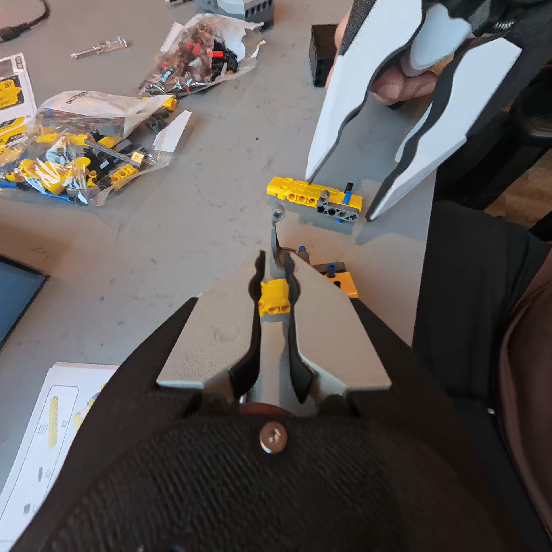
- Estimate the distance between the camera and the yellow brick assembly at column 274, row 295.
a. 3 inches b. 10 inches c. 6 inches d. 2 inches
- c. 6 inches
- Which of the point at column 138, row 221 and the point at column 297, row 273 is the camera farther from?
a. the point at column 297, row 273 b. the point at column 138, row 221
- b. the point at column 138, row 221
- I need the actual distance from the yellow brick assembly at column 274, row 295 to the point at column 383, row 252, not the on-screen one.
a. 4 inches b. 26 inches c. 13 inches d. 7 inches
- a. 4 inches
- How far away from the viewer does the grey bench at column 179, row 239 sit?
a. 7 inches b. 3 inches
- a. 7 inches
